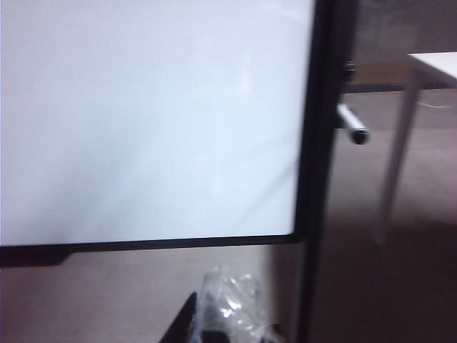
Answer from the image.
Compared with the fingertips, the marker pen seen at (352, 123) sits off to the side by 13.9 cm right.
The along-axis distance from the fingertips to the marker pen seen at (352, 123) works out to 28.3 cm.
